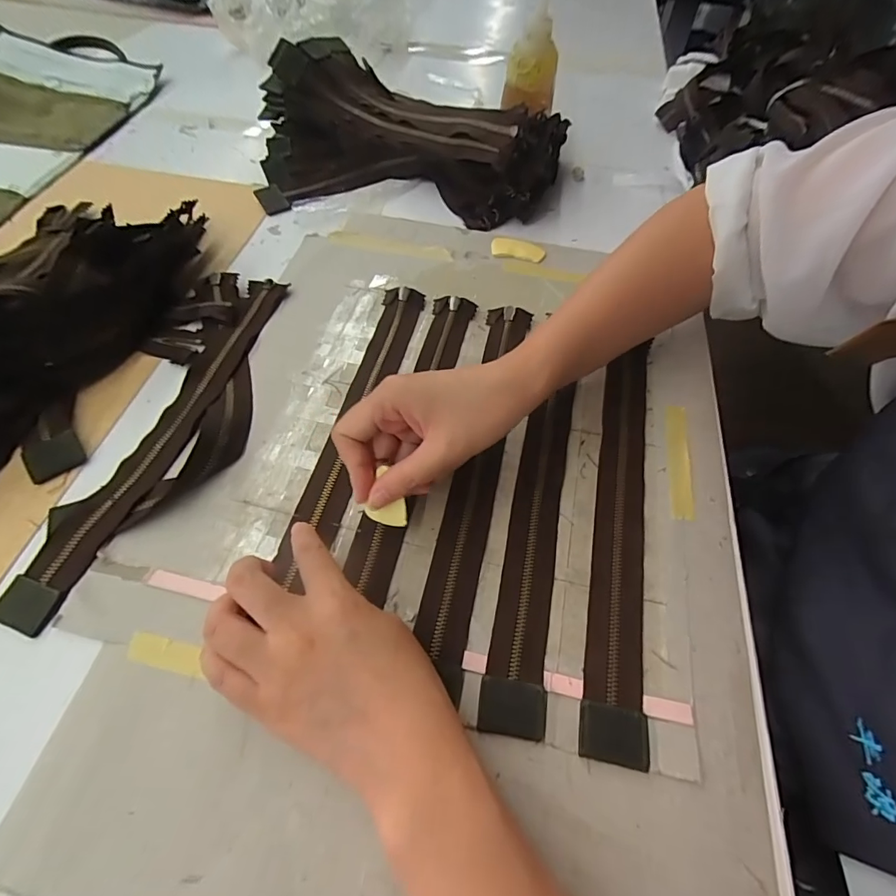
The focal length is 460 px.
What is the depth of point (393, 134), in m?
0.480
